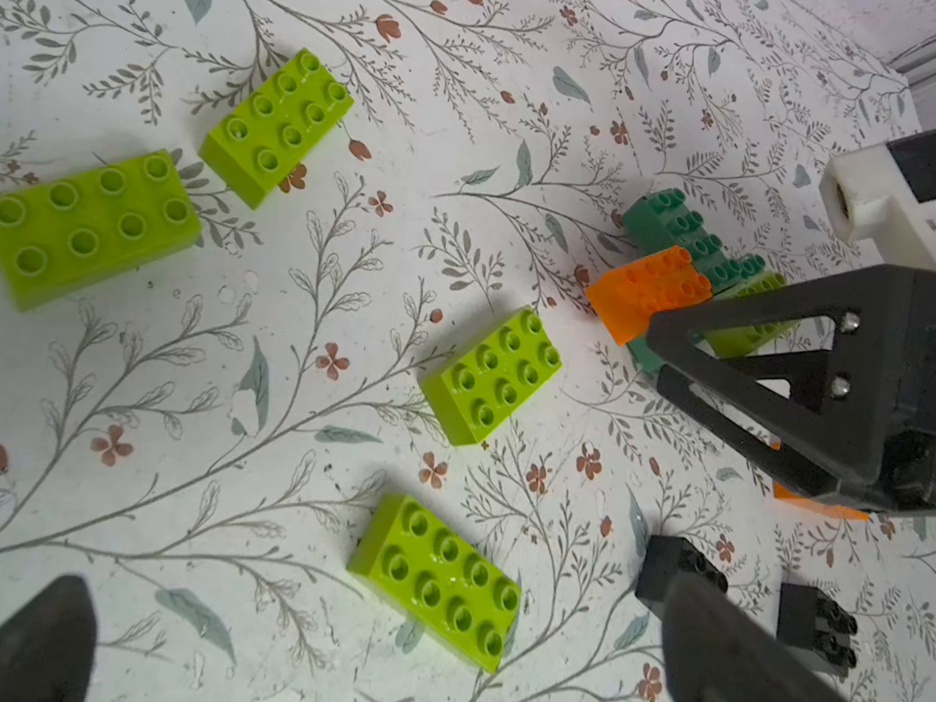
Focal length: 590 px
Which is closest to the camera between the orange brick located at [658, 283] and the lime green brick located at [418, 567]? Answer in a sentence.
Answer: In the comparison between the orange brick located at [658, 283] and the lime green brick located at [418, 567], the closer to the camera is the lime green brick.
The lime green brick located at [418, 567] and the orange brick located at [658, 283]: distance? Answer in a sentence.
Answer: The segment joining the lime green brick located at [418, 567] and the orange brick located at [658, 283] has a length of 17.6 centimetres.
